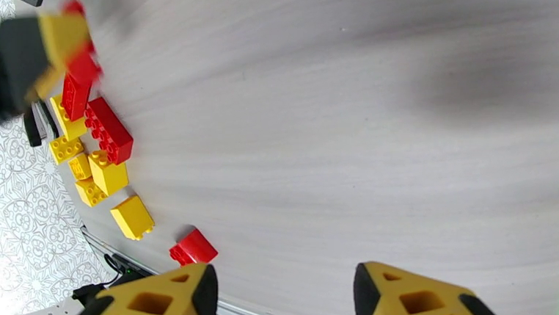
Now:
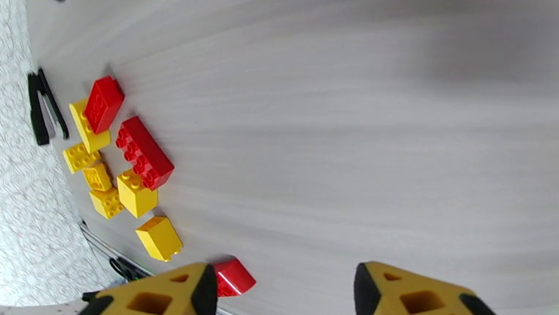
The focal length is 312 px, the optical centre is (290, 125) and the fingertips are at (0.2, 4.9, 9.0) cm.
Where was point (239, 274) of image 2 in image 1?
[200, 246]
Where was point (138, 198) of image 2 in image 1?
[106, 174]
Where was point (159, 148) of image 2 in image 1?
[119, 122]
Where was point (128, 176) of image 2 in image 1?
[97, 155]
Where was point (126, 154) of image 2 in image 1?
[93, 132]
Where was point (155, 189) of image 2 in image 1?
[121, 164]
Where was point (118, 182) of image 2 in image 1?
[90, 162]
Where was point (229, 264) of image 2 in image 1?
[190, 236]
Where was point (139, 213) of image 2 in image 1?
[110, 190]
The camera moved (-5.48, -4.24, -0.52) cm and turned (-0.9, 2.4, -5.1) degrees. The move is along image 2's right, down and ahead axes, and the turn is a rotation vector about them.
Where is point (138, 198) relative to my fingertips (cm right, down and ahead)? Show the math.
Same point in image 1: (106, 174)
Lens distortion: too large to triangulate
Estimated depth ≈ 26.9 cm
Right of the camera ≈ -14.8 cm
Down from the camera ≈ 7.1 cm
Offset = (right, down, depth) - fingertips = (-14.8, 7.1, 26.9) - (0.2, 4.9, 9.0) = (-15.0, 2.2, 17.9) cm
Would closing now pinch that exact spot? no
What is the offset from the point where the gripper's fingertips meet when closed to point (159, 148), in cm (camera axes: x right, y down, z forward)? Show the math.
Same point in image 1: (119, 122)
Lens distortion: too large to triangulate
Estimated depth ≈ 26.2 cm
Right of the camera ≈ -11.9 cm
Down from the camera ≈ 2.0 cm
Offset = (right, down, depth) - fingertips = (-11.9, 2.0, 26.2) - (0.2, 4.9, 9.0) = (-12.1, -2.9, 17.2) cm
Would closing now pinch that exact spot? no
